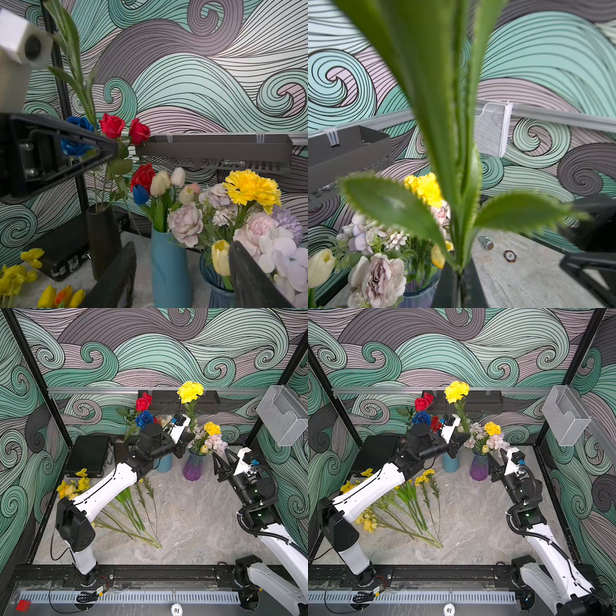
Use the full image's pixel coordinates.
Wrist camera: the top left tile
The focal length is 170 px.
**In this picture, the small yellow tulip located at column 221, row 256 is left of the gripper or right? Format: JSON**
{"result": "right"}

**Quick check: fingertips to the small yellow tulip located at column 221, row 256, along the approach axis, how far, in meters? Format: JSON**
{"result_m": 0.076}

